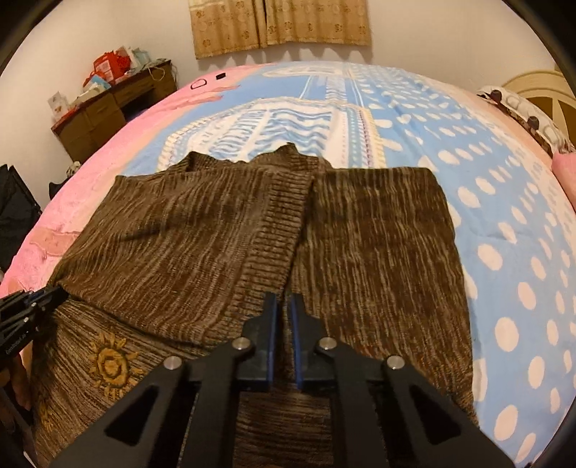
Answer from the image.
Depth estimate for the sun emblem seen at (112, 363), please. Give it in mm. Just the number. 107
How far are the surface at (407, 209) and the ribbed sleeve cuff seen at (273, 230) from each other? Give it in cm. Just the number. 10.4
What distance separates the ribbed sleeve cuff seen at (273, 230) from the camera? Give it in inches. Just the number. 5.7
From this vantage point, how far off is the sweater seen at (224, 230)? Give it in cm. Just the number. 15.6
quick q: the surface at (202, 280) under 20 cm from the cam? Yes.
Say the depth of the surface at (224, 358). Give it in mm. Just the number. 68
